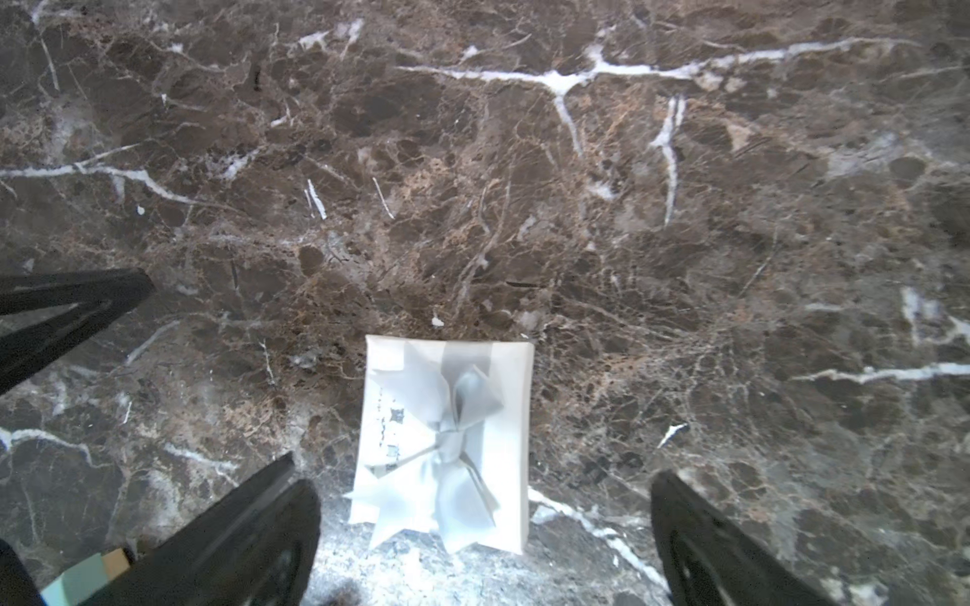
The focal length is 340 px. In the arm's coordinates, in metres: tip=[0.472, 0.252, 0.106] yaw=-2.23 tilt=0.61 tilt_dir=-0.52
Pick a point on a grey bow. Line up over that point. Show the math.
Grey bow: at (445, 441)
Going straight down, the gripper lands at: (496, 445)
Error right in the picture ~ -0.023 m
Error up in the picture ~ 0.001 m
Picture right, in the arm's axes = (cos(yaw), sin(yaw)) = (cos(-2.23), sin(-2.23)) = (-0.612, -0.790)
Picture up, in the arm's axes = (-sin(yaw), cos(yaw)) = (0.790, -0.612)
Move = error right * picture right + error up * picture up = -0.023 * (-0.612, -0.790) + 0.001 * (0.790, -0.612) = (0.015, 0.018) m
New position = tip + move = (0.472, 0.252) + (0.015, 0.018) = (0.487, 0.270) m
Length of the move = sqrt(0.015**2 + 0.018**2) = 0.023 m
Lined up before the move (within 0.02 m)? 0.023 >= 0.02, so no
